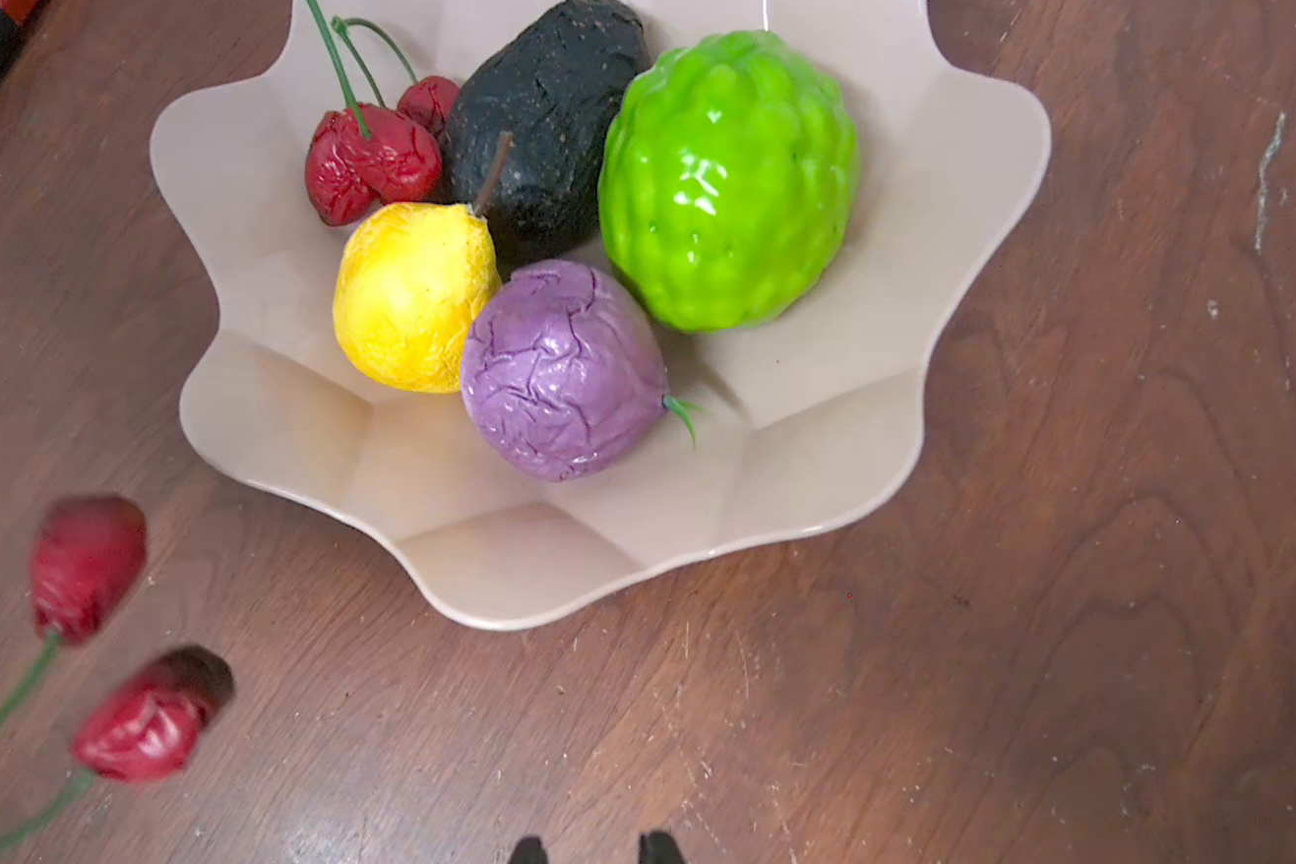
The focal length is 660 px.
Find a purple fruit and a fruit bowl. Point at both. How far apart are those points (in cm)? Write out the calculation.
Purple fruit: at (563, 364), depth ≈ 17.4 cm
Fruit bowl: at (510, 548), depth ≈ 18.3 cm
Difference across the image ≈ 4.8 cm
Depth difference = 18.3 - 17.4 = 0.9 cm
Straight-line distance = sqrt(difference across the image^2 + depth difference^2) = sqrt(4.8^2 + 0.9^2) = 4.9 cm
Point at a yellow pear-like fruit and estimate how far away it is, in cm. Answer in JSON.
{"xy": [418, 277], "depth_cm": 19.0}
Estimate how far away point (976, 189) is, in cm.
17.6
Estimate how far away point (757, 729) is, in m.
0.211
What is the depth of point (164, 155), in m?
0.205
